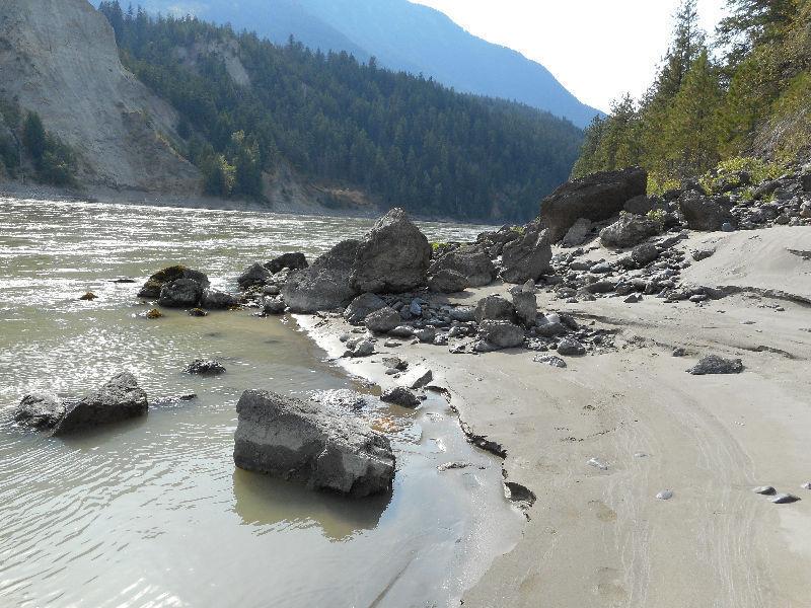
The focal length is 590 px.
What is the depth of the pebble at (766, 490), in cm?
443.0
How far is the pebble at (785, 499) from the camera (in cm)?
427.7
